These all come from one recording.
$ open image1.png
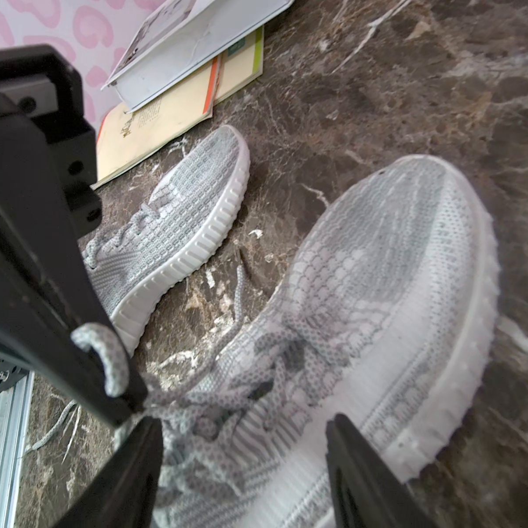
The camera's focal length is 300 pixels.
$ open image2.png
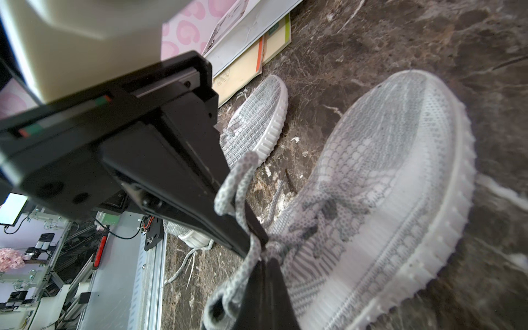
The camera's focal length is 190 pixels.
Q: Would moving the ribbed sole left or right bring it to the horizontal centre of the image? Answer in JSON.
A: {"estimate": "left"}
